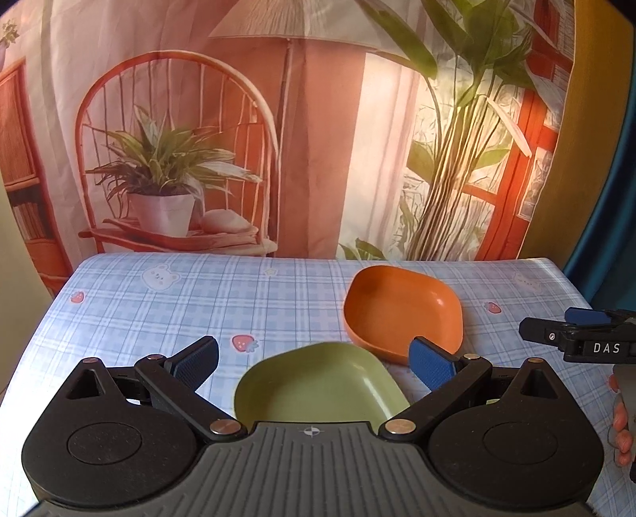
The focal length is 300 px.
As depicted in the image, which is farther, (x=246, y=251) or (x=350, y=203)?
(x=246, y=251)

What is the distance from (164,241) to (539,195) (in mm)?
741

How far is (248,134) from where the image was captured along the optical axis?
0.414 metres

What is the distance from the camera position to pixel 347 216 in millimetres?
513

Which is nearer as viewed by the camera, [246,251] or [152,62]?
[152,62]

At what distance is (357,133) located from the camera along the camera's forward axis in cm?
41.7

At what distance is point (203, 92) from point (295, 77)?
0.139m

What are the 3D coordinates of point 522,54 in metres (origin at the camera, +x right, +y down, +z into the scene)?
(0.342, -0.348, 0.295)

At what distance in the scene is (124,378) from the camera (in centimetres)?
8.2

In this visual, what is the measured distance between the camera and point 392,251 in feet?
1.822

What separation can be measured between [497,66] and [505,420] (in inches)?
19.90

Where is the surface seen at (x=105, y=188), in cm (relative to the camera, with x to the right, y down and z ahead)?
(-39.9, -15.3, 45.8)

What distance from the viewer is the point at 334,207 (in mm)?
502

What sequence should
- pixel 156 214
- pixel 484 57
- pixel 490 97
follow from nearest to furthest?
pixel 484 57 → pixel 490 97 → pixel 156 214

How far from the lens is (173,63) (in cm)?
33.0

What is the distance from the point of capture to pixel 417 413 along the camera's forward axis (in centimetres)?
6.4

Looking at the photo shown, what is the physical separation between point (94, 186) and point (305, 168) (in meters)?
0.419

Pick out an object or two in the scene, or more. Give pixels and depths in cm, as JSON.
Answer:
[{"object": "orange dish", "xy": [402, 310], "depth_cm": 37.3}, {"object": "printed backdrop", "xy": [278, 139], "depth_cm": 42.1}, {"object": "green plate", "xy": [318, 386], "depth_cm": 27.5}]
